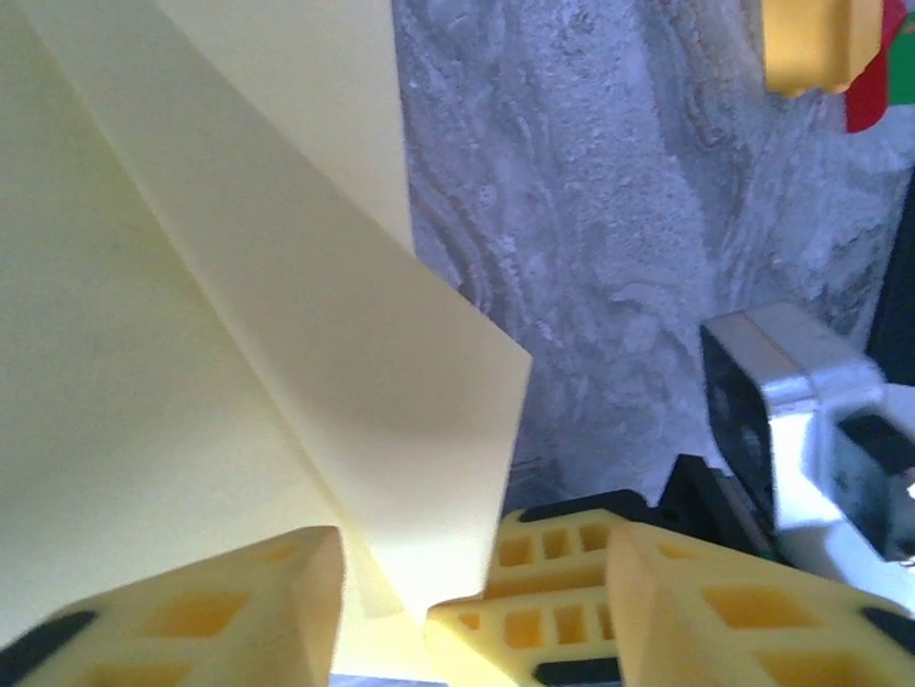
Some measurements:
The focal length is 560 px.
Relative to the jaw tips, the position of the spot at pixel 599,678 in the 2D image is lower.
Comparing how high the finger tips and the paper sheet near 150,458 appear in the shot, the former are lower.
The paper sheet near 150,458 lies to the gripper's left.
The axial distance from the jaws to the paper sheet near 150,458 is 0.7 in.
